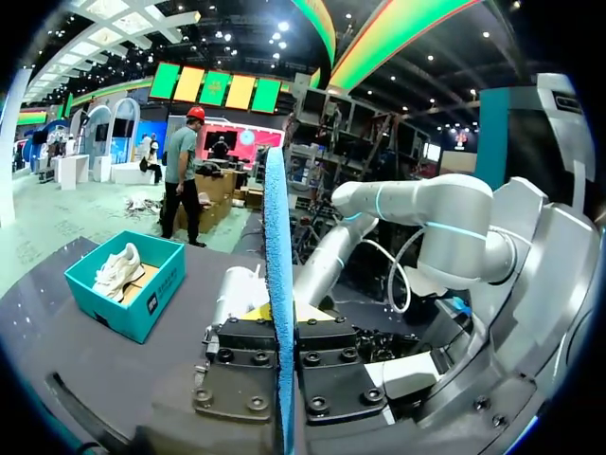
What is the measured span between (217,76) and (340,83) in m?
4.123

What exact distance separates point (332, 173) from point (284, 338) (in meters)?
2.292

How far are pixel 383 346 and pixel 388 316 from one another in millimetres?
723

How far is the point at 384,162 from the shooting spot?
1630 mm

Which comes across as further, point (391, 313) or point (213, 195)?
point (213, 195)

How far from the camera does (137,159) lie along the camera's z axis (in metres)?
4.348

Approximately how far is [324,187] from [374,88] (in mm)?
5486

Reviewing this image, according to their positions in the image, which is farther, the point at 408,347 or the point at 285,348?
the point at 408,347

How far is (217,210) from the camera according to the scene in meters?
3.009

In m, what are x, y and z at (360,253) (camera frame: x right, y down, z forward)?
(0.860, 0.357, 2.582)

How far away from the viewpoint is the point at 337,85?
4895 millimetres

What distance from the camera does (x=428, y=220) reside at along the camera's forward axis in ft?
0.941

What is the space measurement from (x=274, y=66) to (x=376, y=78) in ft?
11.062

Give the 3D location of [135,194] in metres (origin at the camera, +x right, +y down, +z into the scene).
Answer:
(-3.431, -0.687, 3.249)

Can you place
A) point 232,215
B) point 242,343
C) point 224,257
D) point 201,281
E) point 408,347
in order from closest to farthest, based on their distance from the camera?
point 242,343, point 201,281, point 224,257, point 408,347, point 232,215

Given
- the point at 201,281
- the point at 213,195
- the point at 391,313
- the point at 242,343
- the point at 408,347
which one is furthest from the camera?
the point at 213,195

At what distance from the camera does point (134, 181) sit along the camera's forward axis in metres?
3.771

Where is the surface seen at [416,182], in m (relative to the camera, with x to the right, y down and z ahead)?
(0.232, -0.086, 0.331)

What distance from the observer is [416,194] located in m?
0.315

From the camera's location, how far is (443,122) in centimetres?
494.9

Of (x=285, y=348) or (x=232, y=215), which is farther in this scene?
(x=232, y=215)

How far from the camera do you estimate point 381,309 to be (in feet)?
6.175

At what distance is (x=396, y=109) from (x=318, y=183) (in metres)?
5.834
